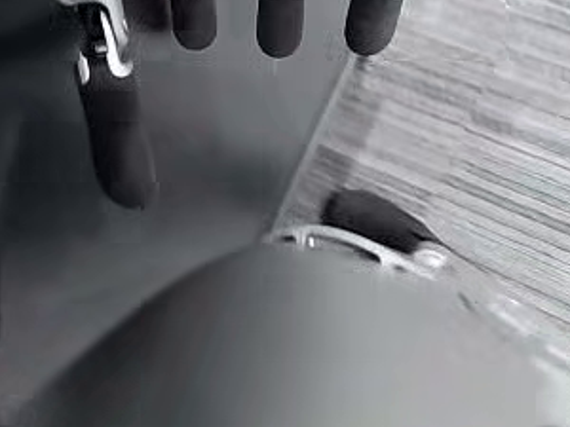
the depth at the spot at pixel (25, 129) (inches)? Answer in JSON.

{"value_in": 7.3}

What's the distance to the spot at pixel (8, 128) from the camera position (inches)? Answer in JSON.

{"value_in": 2.6}

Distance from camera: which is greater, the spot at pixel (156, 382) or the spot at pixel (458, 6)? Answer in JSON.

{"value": "spot at pixel (458, 6)"}

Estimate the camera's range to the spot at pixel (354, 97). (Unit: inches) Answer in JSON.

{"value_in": 25.5}

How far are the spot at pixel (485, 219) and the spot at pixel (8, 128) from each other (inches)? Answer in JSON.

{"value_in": 23.1}

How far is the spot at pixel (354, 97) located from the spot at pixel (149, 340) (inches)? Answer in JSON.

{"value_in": 20.9}

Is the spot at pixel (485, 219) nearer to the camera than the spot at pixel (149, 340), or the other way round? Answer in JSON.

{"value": "spot at pixel (149, 340)"}

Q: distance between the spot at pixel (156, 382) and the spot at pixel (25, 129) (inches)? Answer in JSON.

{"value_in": 3.8}

